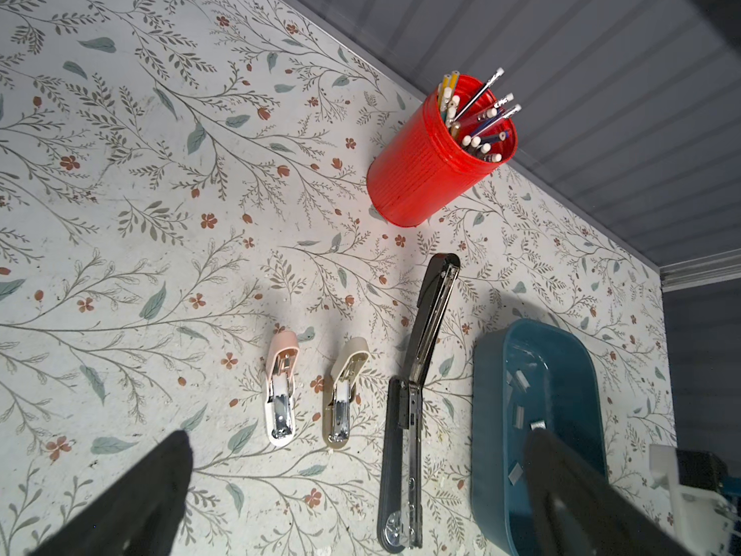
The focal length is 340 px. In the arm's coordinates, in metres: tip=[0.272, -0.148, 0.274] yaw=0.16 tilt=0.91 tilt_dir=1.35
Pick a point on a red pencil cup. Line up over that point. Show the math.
Red pencil cup: pixel (422, 171)
Where the gripper would land: (233, 409)
Offset right in the picture ≈ 0.156 m
Offset up in the picture ≈ 0.221 m
Picture right, in the arm's axes = (cos(yaw), sin(yaw)) = (cos(0.16), sin(0.16)) = (0.987, 0.159)
Picture up, in the arm's axes = (-sin(yaw), cos(yaw)) = (-0.159, 0.987)
Move = offset right × picture right + offset up × picture up = 0.156 × (0.987, 0.159) + 0.221 × (-0.159, 0.987) = (0.119, 0.243) m
Goal = tip + move = (0.272, -0.148) + (0.119, 0.243) = (0.391, 0.095) m
Distance to move = √(0.119² + 0.243²) = 0.271 m
Lined up before moving (within 0.02 m)? 0.271 ≥ 0.02, so no
